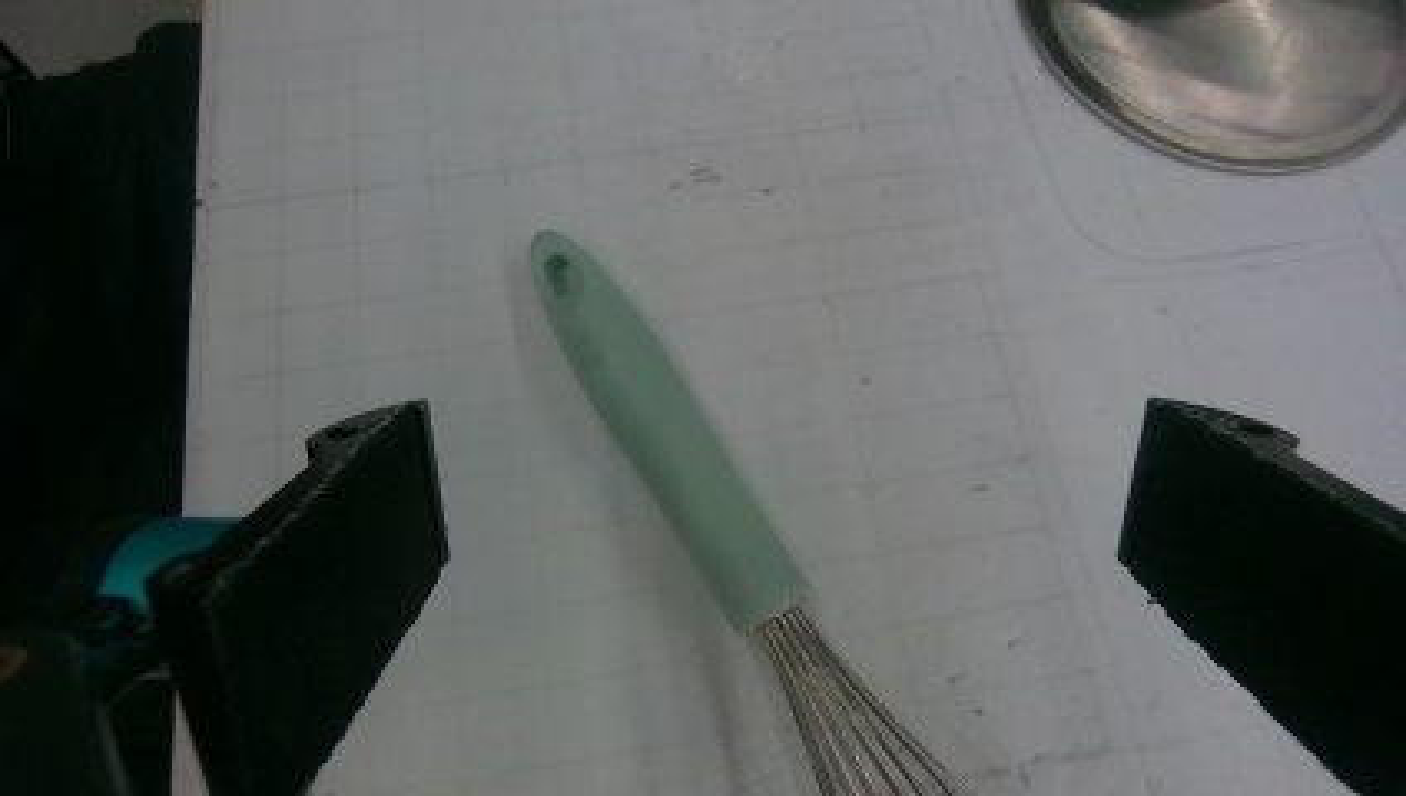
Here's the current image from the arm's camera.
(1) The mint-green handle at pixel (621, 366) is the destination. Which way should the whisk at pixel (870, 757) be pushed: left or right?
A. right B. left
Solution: B.
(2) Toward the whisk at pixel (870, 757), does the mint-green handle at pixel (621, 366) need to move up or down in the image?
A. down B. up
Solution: A.
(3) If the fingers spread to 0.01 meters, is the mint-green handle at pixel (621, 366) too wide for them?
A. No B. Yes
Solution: B.
